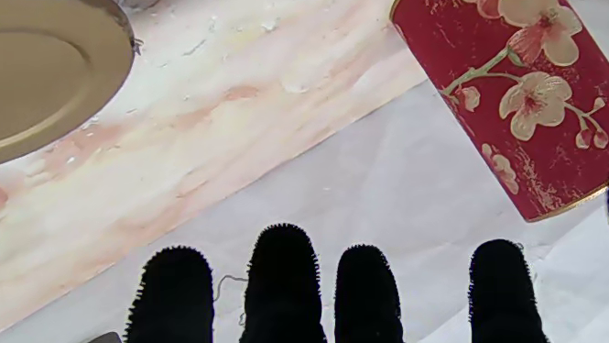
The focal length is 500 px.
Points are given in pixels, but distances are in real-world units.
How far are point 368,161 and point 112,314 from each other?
301 millimetres

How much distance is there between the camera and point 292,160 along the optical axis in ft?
1.787

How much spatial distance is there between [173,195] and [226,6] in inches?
8.47

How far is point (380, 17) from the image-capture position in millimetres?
335

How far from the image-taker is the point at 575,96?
282mm

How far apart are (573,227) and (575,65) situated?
0.356 metres

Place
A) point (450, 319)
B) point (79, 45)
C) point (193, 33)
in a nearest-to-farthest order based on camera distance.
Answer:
point (79, 45), point (193, 33), point (450, 319)

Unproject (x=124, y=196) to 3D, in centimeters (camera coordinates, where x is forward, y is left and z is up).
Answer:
(34.4, 11.7, -1.8)

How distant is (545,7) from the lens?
292mm

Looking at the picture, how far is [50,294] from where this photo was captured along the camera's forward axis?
433 mm

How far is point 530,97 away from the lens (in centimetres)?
28.8

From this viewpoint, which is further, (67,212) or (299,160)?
(299,160)

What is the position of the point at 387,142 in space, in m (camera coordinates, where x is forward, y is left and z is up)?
(0.578, -0.098, 0.033)

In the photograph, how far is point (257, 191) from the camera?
0.525m

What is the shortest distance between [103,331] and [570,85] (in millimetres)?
426

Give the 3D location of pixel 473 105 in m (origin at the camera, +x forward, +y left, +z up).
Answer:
(0.311, -0.107, 0.041)

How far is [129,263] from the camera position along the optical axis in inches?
18.85

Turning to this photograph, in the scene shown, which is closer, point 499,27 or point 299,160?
point 499,27

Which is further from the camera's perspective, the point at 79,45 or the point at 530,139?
the point at 530,139

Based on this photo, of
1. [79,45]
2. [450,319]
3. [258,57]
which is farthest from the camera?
[450,319]

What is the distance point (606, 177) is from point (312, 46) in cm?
19.0

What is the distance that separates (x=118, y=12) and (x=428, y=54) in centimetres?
21.6

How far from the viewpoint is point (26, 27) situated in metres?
0.141
